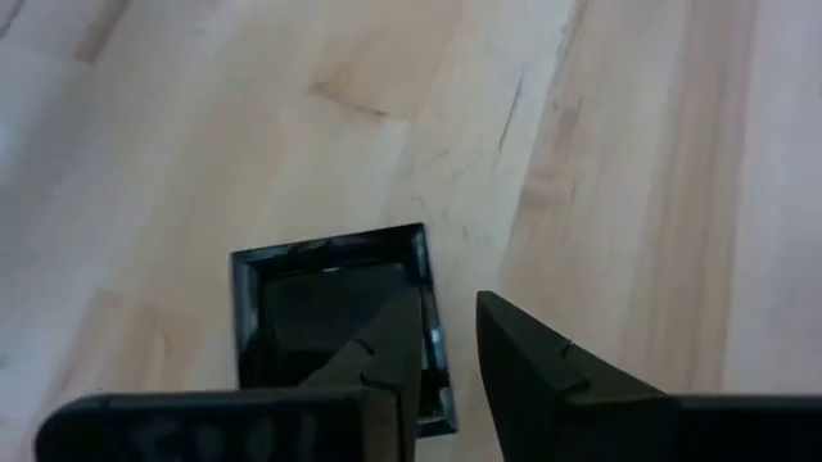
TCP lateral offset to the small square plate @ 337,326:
left 0.036m
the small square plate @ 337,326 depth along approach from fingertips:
0.023m
